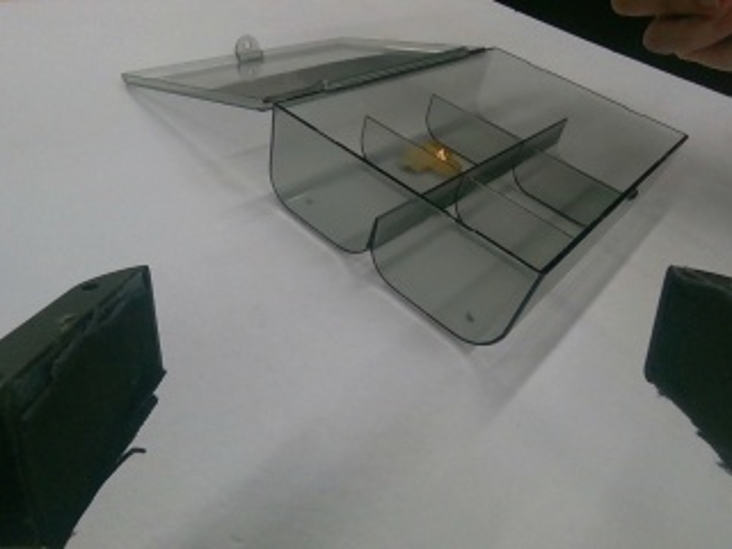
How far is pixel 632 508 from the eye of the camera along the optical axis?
15.2 centimetres

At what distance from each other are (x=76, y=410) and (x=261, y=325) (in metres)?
0.106

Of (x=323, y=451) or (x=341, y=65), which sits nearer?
(x=323, y=451)

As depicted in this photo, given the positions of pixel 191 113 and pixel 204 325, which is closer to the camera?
pixel 204 325

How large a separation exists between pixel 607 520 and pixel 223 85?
28.4cm

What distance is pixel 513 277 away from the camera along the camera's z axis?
0.519 feet

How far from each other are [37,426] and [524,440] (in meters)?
0.141

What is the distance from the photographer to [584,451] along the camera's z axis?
162 mm

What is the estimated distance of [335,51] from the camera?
1.223ft

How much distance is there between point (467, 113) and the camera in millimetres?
324

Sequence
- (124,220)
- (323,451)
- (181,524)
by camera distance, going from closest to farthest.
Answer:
1. (181,524)
2. (323,451)
3. (124,220)

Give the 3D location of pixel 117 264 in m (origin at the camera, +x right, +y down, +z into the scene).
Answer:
(-0.091, -0.004, 0.178)

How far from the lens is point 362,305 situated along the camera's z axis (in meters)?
0.189

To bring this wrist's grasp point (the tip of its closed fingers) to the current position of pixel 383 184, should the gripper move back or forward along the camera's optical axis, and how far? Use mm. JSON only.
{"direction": "forward", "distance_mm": 64}

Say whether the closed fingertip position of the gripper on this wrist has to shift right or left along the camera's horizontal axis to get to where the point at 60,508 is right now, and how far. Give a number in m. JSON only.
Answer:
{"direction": "left", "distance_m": 0.045}

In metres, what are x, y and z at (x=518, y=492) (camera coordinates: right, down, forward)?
(0.045, 0.064, 0.147)

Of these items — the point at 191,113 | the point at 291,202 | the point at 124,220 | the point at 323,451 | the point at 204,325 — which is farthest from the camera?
the point at 191,113

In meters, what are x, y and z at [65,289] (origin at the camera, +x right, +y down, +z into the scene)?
(-0.102, 0.005, 0.165)

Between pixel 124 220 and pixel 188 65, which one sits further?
pixel 188 65

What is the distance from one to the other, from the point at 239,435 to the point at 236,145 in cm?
16.2

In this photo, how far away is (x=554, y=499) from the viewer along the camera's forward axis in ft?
0.485

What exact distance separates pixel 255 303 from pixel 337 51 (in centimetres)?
26.6

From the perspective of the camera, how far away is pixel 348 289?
19.4cm

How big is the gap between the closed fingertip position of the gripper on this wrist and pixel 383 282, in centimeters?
8.9

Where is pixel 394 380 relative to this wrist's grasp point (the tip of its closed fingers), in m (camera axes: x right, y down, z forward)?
(0.003, 0.034, 0.055)

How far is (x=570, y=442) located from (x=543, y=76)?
0.222m

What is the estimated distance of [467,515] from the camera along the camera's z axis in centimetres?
13.9
